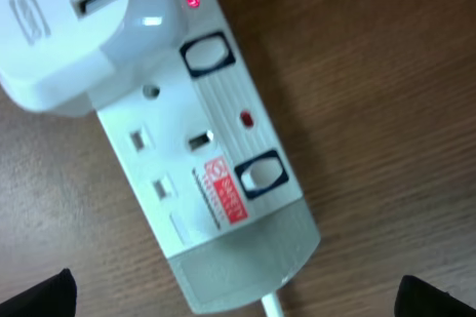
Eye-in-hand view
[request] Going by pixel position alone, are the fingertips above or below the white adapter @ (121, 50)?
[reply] Below.
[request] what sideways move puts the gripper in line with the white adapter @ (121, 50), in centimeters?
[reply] Left: 3.7 centimeters.
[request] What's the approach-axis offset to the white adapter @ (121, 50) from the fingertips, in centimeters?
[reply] Approximately 4.1 centimeters.
